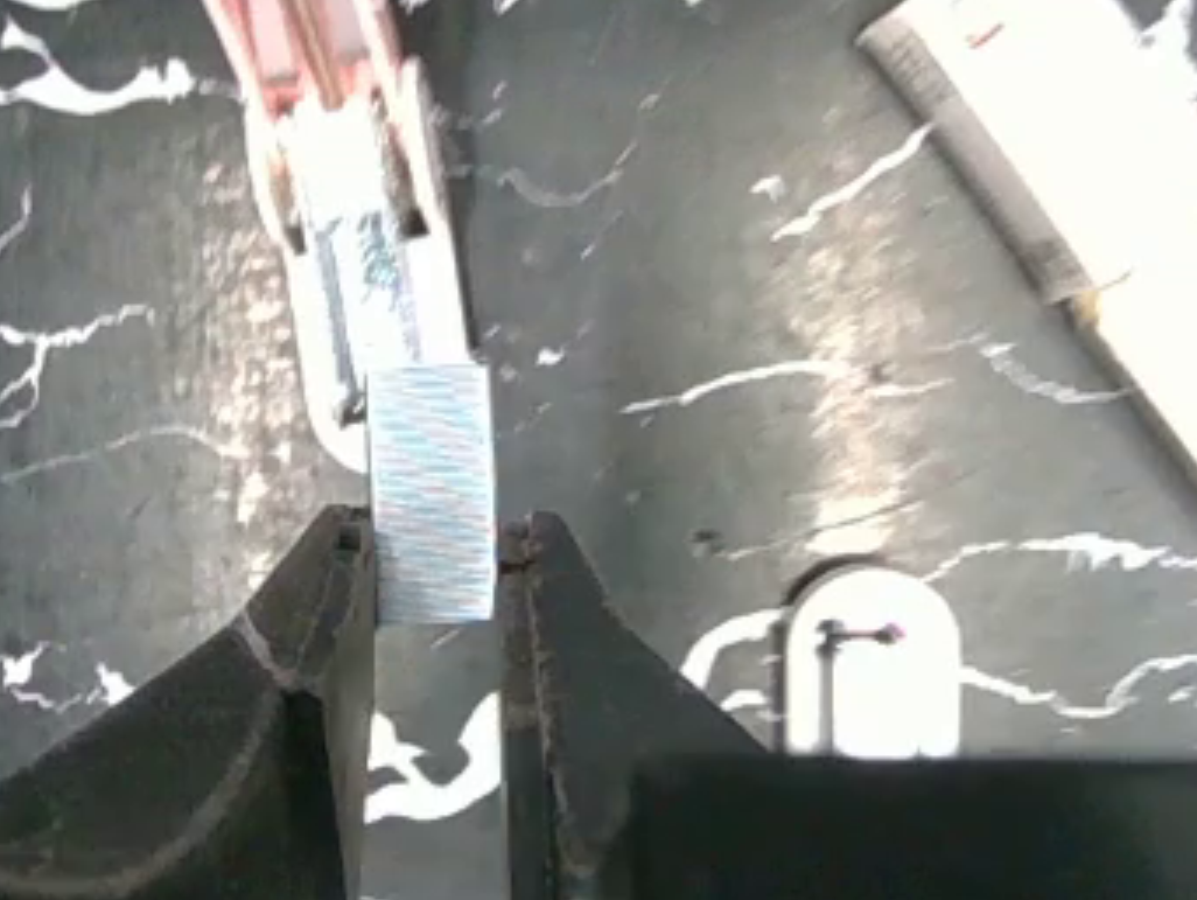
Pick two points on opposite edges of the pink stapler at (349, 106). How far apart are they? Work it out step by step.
Physical span ≈ 2.8 cm
Opposite edges: (245, 136), (420, 87)
Apparent span = √((420 - 245)² + (136 - 87)²) = 182 px
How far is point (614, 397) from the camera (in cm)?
25.9
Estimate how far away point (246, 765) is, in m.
0.08
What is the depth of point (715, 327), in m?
0.26
